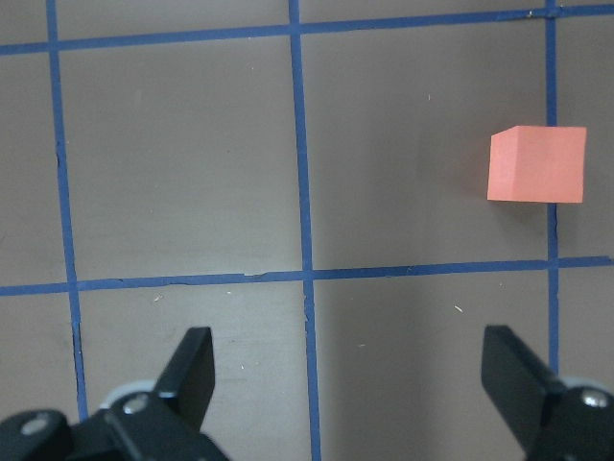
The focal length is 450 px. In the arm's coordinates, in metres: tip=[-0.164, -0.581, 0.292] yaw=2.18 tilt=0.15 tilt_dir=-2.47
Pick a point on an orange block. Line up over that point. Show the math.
Orange block: at (535, 160)
Going straight down, the gripper lands at: (336, 253)
Offset right in the picture ≈ 0.167 m
Offset up in the picture ≈ 0.081 m
Picture right, in the arm's axes = (cos(yaw), sin(yaw)) = (cos(2.18), sin(2.18)) = (-0.572, 0.820)
Picture up, in the arm's axes = (-sin(yaw), cos(yaw)) = (-0.820, -0.572)
Move = offset right × picture right + offset up × picture up = 0.167 × (-0.572, 0.820) + 0.081 × (-0.820, -0.572) = (-0.162, 0.091) m
Target = tip + move = (-0.164, -0.581) + (-0.162, 0.091) = (-0.326, -0.490) m
Length of the move = √((-0.162)² + 0.091²) = 0.186 m
Lined up before the move (within 0.02 m)? 0.186 ≥ 0.02, so no
